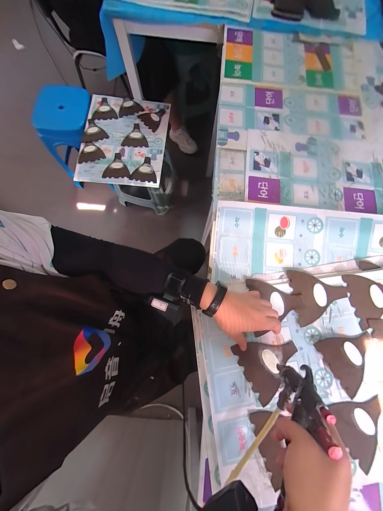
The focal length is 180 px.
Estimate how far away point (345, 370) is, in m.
0.362
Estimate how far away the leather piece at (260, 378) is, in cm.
37.1
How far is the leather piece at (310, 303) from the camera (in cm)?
39.7
